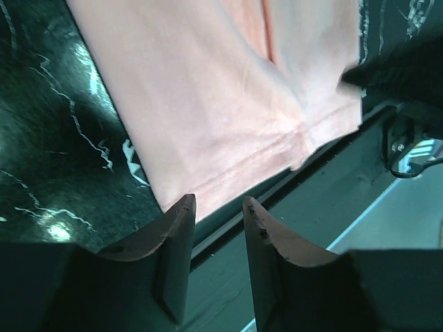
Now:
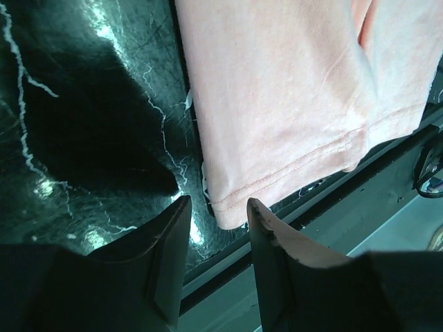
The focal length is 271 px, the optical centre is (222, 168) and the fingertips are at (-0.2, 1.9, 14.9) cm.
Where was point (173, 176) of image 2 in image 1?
[95, 158]
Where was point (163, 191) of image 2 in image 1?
[87, 173]
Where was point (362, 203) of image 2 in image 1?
[329, 189]
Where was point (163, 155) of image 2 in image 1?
[78, 138]
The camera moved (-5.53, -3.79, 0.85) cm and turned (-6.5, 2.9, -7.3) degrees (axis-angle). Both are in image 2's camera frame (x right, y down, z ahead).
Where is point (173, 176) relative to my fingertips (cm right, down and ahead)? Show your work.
In image 1: (95, 158)
Lens distortion: small
Without the rotation = (95, 158) rotated by (6.5, -2.9, 7.3) degrees = (80, 109)
Disparity in x = 80 - 173 = -93 px
Pixels from centre = 80 - 222 = -142 px
Depth = (focal length · move right - pixels from centre · move ahead) / disparity = (271 · (-5.53) - (-142) · 0.85) / (-93) = (-1498.63 - (-120.7)) / (-93) = -1377.93 / (-93) = 14.8 cm
Right of the camera = (x - centre x) · depth / focal length = (173 - 222) · 14.8 / 271 = -2.7 cm
Down from the camera = (y - centre y) · depth / focal length = (176 - 168) · 14.8 / 271 = 0.4 cm
Offset = (right, down, depth) - fingertips = (-2.7, 0.4, 14.8) - (-0.2, 1.9, 14.9) = (-2.5, -1.5, -0.1) cm
Would closing now pinch that exact spot? maybe
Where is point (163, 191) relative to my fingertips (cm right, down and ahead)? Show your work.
In image 1: (87, 173)
Lens distortion: small
Without the rotation = (87, 173) rotated by (6.5, -2.9, 7.3) degrees = (71, 123)
Disparity in x = 71 - 163 = -92 px
Pixels from centre = 71 - 222 = -151 px
Depth = (focal length · move right - pixels from centre · move ahead) / disparity = (271 · (-5.53) - (-151) · 0.85) / (-92) = (-1498.63 - (-128.35)) / (-92) = -1370.28 / (-92) = 14.9 cm
Right of the camera = (x - centre x) · depth / focal length = (163 - 222) · 14.9 / 271 = -3.2 cm
Down from the camera = (y - centre y) · depth / focal length = (191 - 168) · 14.9 / 271 = 1.3 cm
Offset = (right, down, depth) - fingertips = (-3.2, 1.3, 14.9) - (-0.2, 1.9, 14.9) = (-3.0, -0.6, 0.0) cm
Would closing now pinch that exact spot? maybe
